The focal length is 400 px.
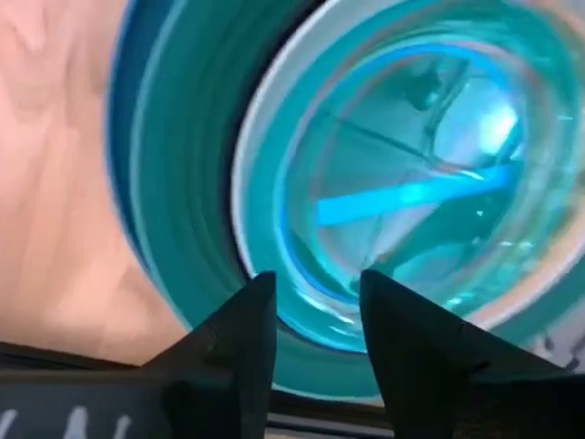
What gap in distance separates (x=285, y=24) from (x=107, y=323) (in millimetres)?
180

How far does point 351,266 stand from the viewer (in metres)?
0.199

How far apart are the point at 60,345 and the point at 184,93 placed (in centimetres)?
17.1

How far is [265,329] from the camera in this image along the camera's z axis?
84mm

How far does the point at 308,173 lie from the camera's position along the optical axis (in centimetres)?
17.6

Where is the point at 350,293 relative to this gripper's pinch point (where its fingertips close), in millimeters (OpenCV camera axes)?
(22, 17, 89)

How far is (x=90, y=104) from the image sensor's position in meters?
0.165

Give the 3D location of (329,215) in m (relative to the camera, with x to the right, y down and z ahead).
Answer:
(0.017, -0.002, 0.188)

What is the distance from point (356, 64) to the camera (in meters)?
0.155

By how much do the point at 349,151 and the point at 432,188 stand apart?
0.047 metres

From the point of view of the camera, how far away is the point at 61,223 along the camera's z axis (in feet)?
0.607

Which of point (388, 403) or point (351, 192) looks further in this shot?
point (351, 192)

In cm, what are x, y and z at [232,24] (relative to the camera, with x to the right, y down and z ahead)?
(-2.0, -6.4, 13.0)

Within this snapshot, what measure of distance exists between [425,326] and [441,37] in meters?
0.130

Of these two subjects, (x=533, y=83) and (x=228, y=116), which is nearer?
(x=228, y=116)

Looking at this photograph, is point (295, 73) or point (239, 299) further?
point (295, 73)

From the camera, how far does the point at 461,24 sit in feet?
0.504

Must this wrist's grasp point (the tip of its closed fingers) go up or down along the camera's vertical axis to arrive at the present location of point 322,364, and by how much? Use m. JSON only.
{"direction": "down", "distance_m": 0.055}

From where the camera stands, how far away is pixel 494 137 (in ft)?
0.611

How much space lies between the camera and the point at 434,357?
66 mm

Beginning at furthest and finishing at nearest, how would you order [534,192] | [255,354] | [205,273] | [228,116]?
[534,192], [205,273], [228,116], [255,354]

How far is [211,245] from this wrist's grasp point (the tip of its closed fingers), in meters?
0.068

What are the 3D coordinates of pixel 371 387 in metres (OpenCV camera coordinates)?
(0.044, 0.094, 0.222)

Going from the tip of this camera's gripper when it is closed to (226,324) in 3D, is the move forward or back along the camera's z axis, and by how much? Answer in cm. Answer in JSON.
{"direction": "back", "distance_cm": 3.9}

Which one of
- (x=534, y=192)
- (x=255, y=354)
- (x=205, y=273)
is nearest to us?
(x=255, y=354)

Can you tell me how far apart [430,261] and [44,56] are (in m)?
0.199
